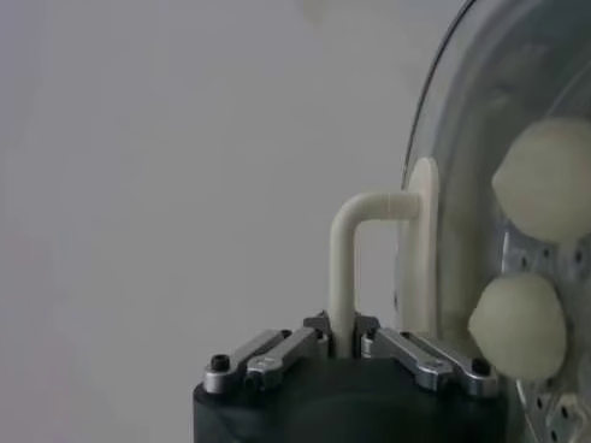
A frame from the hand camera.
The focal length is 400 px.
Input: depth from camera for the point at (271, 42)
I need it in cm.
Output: about 62.0 cm
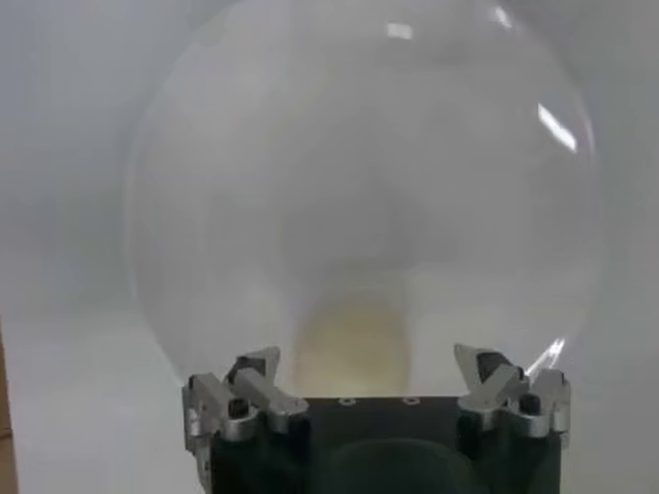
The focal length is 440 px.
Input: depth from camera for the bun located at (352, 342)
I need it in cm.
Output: about 29.8 cm
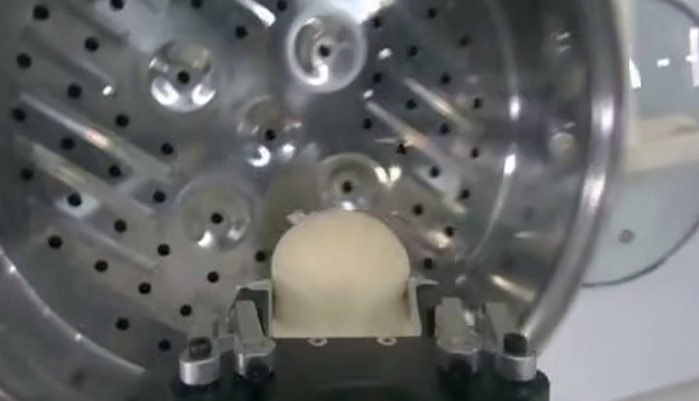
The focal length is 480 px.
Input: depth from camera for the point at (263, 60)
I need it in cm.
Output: about 24.0 cm
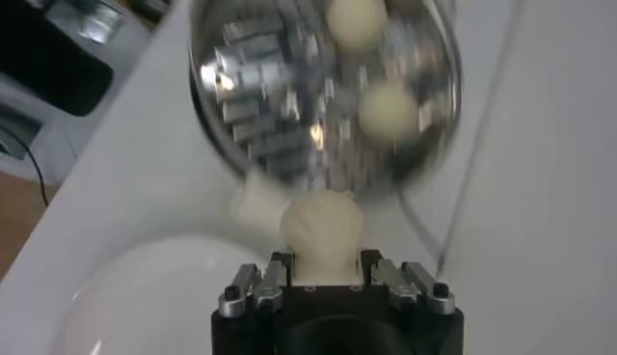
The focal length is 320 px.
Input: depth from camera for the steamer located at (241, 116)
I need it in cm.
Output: about 35.1 cm
